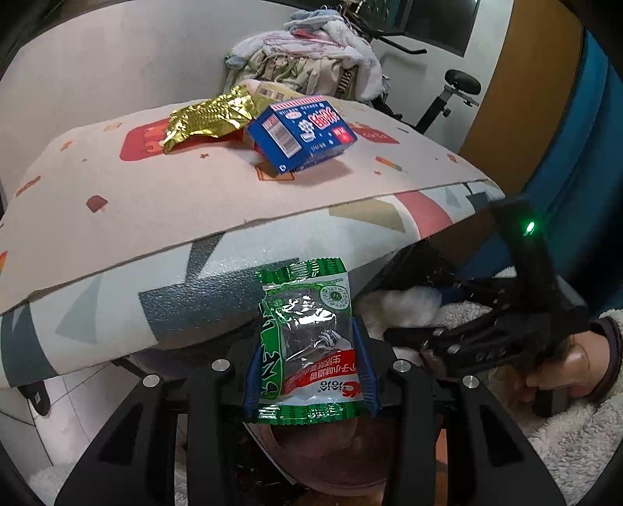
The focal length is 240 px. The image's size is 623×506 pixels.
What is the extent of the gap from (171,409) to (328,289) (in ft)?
0.298

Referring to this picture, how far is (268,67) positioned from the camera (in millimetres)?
832

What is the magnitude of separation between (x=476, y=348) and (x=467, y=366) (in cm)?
1.4

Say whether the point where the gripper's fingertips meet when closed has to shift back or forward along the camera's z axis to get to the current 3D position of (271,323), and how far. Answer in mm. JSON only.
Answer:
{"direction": "back", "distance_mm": 23}

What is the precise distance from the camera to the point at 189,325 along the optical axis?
135 millimetres

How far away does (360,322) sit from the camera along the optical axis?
0.357 feet

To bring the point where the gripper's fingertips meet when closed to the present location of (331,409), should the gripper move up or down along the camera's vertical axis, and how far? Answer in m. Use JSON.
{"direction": "down", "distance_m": 0.026}

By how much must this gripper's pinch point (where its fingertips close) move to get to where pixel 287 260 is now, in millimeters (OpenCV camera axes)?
(-17, -33, 48)

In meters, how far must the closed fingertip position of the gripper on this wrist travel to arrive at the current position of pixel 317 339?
0.028

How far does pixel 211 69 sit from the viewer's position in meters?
0.875

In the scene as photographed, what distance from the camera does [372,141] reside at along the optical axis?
393 millimetres

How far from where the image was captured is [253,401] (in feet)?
0.231

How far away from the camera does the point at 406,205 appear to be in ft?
0.868

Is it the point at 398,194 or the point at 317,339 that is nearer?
the point at 317,339

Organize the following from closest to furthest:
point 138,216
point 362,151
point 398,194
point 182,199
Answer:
point 138,216 → point 182,199 → point 398,194 → point 362,151

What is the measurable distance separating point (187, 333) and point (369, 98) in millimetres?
1104

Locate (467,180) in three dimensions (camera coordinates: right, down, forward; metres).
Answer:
(0.325, -0.161, 0.395)

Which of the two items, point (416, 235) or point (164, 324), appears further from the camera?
point (416, 235)

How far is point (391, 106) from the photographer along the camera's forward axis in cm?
130.0

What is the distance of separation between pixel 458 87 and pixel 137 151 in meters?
1.302

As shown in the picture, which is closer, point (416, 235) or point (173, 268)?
point (173, 268)

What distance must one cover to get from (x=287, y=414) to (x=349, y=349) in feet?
0.129

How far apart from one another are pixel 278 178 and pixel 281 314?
6.77 inches

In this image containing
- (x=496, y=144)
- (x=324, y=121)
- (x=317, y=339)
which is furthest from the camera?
(x=496, y=144)

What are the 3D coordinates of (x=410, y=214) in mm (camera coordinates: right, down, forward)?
(118, -51, 258)

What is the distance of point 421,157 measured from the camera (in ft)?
1.314

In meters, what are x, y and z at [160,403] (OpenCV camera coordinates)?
(-0.047, 0.046, 0.055)
